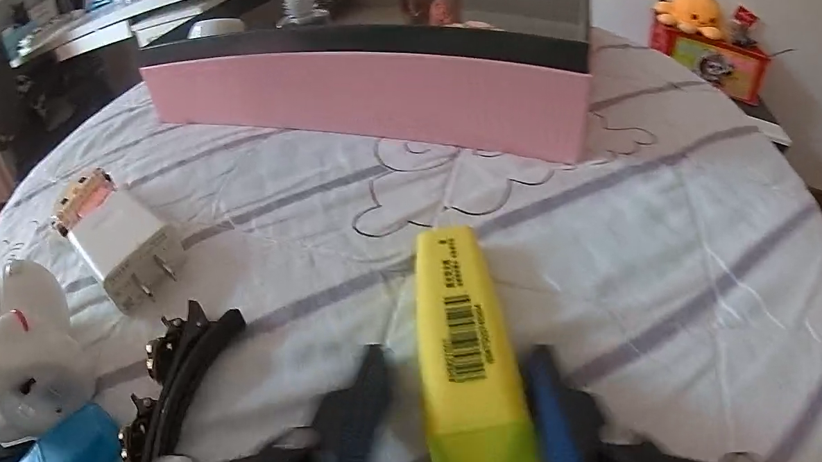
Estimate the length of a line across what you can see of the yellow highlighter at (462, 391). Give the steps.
True size ≈ 2.4 cm
Edges: (423, 400), (521, 379)
Size in pixels = √((521 − 423)² + (400 − 379)²) = 100 px
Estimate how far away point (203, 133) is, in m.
0.223
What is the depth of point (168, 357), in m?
0.112
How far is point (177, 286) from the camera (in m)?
0.143
